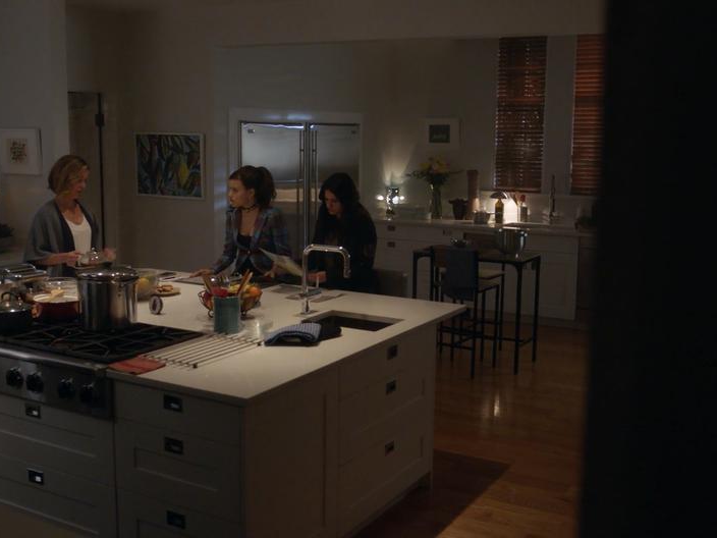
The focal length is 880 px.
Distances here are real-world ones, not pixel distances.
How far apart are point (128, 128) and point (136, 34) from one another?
0.78 m

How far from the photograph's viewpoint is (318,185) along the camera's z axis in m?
7.84

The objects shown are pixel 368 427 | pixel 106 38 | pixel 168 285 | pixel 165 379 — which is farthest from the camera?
pixel 106 38

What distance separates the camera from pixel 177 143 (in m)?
7.15

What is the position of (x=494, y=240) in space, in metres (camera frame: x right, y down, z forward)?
(1.06, -0.22, 6.88)

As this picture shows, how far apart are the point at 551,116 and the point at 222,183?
3199 millimetres

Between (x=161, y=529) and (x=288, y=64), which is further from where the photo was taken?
(x=288, y=64)

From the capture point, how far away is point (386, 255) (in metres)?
8.27

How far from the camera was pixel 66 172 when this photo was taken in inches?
174

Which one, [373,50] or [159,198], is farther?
[373,50]

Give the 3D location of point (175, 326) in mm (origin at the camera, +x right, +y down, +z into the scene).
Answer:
(-749, 236, 3607)

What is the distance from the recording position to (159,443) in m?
2.92

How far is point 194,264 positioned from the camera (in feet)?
24.0

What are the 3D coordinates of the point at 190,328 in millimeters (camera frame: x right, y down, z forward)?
(-682, 243, 3588)

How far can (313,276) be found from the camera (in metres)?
4.36

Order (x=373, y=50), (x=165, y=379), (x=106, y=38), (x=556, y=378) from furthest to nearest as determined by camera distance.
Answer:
(x=373, y=50) → (x=106, y=38) → (x=556, y=378) → (x=165, y=379)

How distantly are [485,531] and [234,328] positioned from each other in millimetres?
1339

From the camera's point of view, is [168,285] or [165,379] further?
[168,285]

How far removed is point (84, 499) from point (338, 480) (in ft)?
3.04

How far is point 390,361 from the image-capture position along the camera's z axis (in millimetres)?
3619

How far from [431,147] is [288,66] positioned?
1897 mm

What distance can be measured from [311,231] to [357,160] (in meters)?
1.01

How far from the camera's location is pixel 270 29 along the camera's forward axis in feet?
22.2
